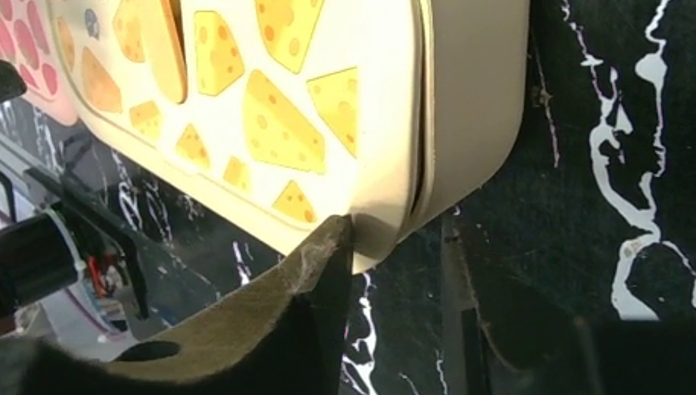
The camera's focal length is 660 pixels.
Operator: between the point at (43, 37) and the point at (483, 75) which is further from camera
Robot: The point at (43, 37)
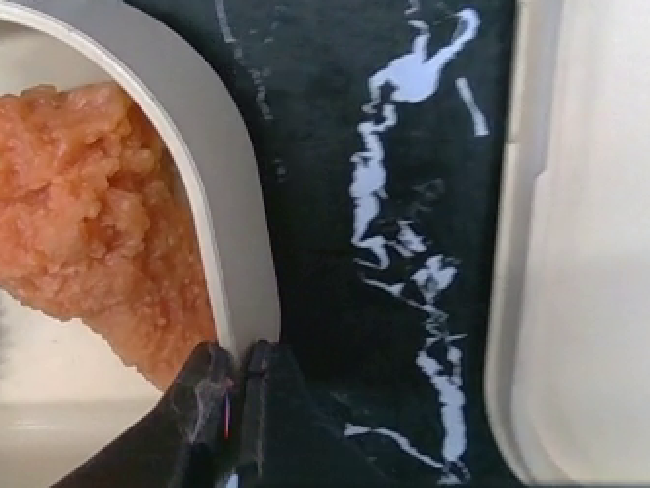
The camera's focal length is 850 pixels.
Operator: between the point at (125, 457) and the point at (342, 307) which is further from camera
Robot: The point at (342, 307)
